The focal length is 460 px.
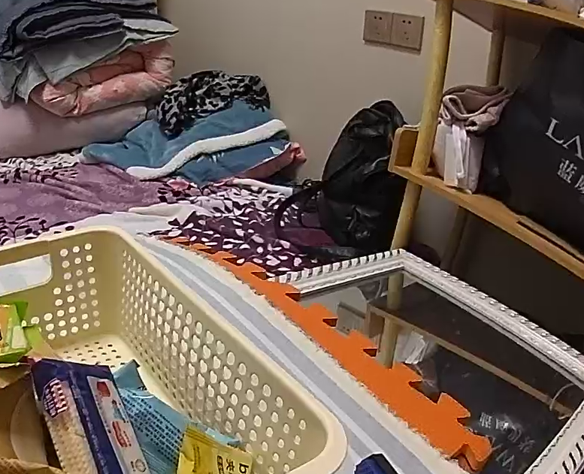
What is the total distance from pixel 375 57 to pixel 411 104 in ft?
0.501

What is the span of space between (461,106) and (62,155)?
118.1cm

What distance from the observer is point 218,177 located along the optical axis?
1.235 meters

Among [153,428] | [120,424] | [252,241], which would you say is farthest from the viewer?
[252,241]

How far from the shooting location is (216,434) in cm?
24.6

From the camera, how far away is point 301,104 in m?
1.319

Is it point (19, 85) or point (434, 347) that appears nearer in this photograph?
point (434, 347)

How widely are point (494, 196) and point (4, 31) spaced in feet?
4.321

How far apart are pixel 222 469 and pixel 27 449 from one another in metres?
0.103

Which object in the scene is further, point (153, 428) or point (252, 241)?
point (252, 241)

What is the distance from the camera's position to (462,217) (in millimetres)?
959

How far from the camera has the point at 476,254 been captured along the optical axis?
0.972 metres

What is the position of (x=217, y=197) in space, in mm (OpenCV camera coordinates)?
(-176, -97, 1110)

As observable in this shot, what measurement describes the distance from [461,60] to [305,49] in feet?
1.588

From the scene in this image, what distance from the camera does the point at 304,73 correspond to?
1.285m

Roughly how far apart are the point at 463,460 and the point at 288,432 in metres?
0.201

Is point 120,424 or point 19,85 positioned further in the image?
point 19,85

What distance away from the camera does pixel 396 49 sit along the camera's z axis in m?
1.050

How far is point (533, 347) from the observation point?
52.2 centimetres

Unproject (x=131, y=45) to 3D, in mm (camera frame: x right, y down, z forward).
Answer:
(-455, -621, 1308)

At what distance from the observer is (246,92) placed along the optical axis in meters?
1.412

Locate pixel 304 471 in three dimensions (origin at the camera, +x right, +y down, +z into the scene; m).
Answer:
(0.009, 0.093, 0.171)

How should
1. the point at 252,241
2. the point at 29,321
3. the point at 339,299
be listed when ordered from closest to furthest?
the point at 29,321, the point at 339,299, the point at 252,241
